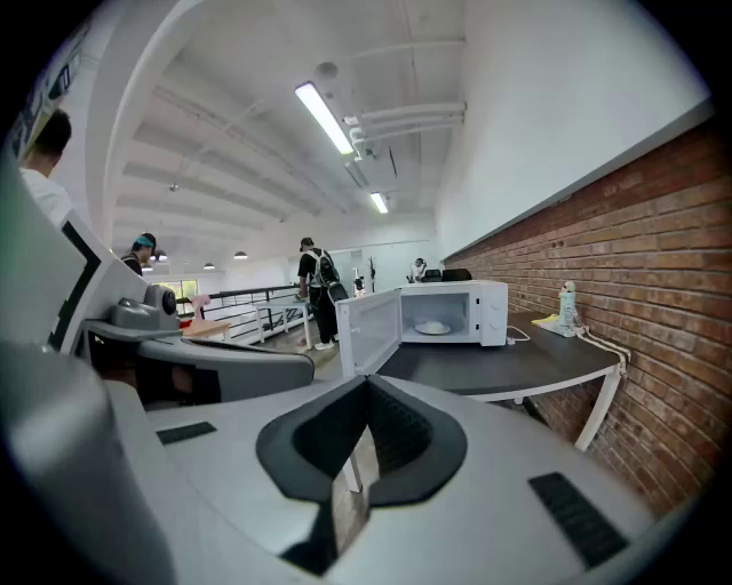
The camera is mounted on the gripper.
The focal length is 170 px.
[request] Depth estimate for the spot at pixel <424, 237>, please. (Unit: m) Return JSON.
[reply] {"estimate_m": 4.8}
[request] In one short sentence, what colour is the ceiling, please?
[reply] The ceiling is white.
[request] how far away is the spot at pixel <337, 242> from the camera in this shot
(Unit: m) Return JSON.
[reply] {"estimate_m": 5.4}
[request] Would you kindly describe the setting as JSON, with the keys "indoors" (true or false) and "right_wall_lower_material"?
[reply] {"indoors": true, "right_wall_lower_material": "brick"}
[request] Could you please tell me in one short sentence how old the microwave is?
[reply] I'm sorry, but I can't tell the microwave's age from the photo.
